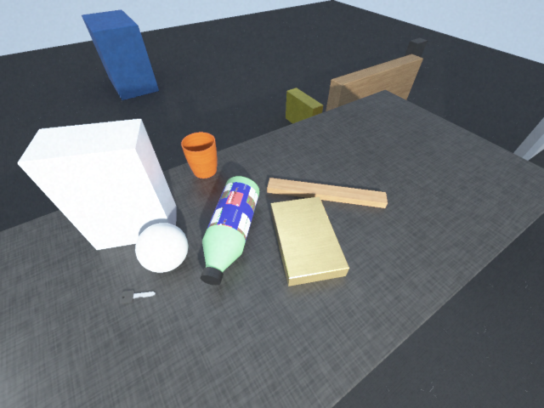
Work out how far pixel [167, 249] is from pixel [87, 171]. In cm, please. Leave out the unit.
14.1
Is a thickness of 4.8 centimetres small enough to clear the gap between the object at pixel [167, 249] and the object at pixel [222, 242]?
no
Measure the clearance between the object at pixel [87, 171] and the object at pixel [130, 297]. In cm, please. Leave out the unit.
8.7
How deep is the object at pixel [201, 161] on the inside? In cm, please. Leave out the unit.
6.7
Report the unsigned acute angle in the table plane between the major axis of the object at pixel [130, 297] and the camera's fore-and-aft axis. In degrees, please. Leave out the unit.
82
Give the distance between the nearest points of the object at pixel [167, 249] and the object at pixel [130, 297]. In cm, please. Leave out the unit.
2.9
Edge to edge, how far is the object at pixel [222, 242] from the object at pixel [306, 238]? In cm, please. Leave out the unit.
2.5
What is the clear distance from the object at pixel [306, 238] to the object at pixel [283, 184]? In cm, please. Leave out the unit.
1.8
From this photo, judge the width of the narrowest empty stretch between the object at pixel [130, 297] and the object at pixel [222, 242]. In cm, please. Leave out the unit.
7.7
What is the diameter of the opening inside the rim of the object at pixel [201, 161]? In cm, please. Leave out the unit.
6.3
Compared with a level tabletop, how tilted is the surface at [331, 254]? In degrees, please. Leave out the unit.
0
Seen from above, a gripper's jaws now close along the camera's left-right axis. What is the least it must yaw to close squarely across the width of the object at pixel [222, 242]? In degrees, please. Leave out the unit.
10
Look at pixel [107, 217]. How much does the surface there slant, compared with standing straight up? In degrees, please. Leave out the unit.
0
